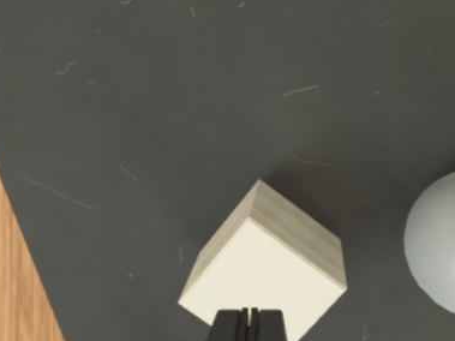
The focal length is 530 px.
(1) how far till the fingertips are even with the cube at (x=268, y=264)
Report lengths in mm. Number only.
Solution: 74
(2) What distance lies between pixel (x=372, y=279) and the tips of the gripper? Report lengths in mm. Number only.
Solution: 149
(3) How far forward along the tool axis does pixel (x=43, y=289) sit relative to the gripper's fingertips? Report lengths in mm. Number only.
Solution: 132
